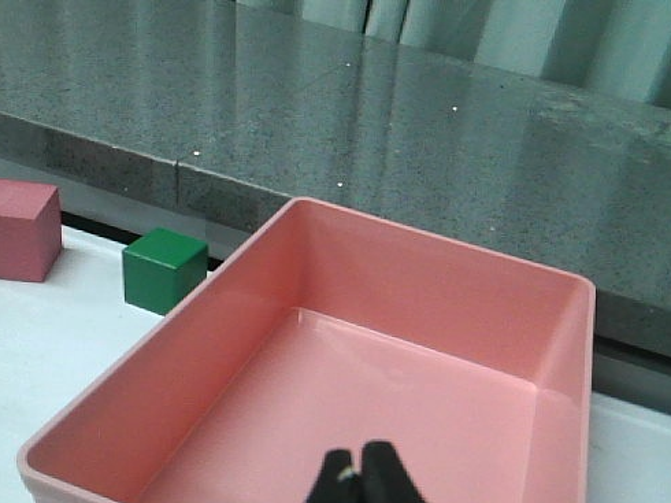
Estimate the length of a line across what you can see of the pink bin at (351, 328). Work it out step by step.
Physical size ≈ 26.9 cm
Opposite edges: (54, 420), (586, 420)
Apparent size = 586 - 54 = 532 px
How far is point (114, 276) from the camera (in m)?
0.583
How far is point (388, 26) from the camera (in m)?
1.073
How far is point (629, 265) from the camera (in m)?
0.549
